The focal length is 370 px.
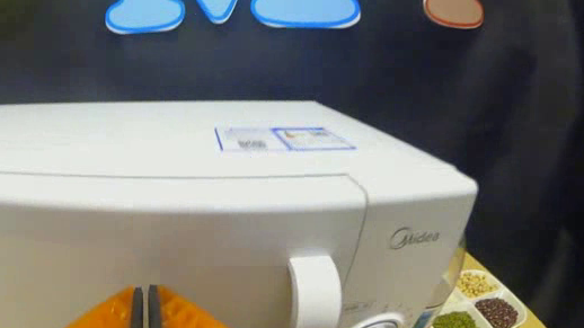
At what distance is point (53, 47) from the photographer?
0.425m

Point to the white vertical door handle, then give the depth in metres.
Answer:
[317, 317], 0.140 metres

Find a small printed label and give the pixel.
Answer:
(289, 136)

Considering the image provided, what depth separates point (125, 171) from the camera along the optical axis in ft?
0.482

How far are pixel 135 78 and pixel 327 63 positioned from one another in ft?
0.879

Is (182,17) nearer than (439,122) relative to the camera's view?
Yes

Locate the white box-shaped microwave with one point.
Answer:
[142,232]

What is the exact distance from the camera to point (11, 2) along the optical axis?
0.386 meters

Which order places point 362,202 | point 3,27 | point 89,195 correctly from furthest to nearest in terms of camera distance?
1. point 3,27
2. point 362,202
3. point 89,195

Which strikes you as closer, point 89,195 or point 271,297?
point 89,195

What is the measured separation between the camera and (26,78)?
429 mm

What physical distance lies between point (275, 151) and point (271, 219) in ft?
0.222

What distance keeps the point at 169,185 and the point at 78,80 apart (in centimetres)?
42.3

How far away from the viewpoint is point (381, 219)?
0.155 m

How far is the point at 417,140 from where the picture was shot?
555mm

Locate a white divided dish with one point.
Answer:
(478, 311)

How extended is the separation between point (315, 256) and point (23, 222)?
12.2 centimetres

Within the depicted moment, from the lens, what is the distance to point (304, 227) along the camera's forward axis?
14.6 centimetres

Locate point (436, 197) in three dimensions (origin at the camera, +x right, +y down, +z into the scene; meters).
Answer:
(0.068, 0.018, 0.160)

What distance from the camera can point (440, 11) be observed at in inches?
19.55

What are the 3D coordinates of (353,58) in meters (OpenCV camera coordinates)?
(0.094, -0.163, 0.498)
